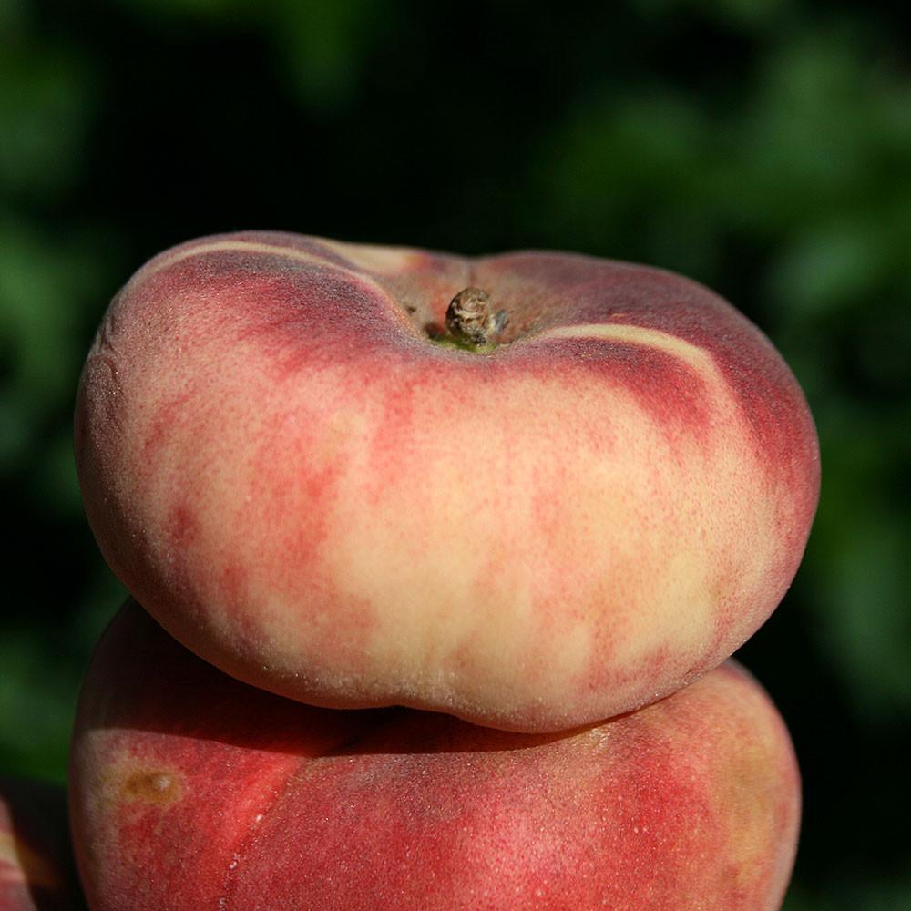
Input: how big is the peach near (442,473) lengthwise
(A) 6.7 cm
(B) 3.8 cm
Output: (A) 6.7 cm
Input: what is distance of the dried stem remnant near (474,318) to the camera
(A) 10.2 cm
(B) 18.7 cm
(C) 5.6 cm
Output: (B) 18.7 cm
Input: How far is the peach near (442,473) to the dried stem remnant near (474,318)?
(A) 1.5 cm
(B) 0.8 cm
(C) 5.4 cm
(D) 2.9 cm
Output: (D) 2.9 cm
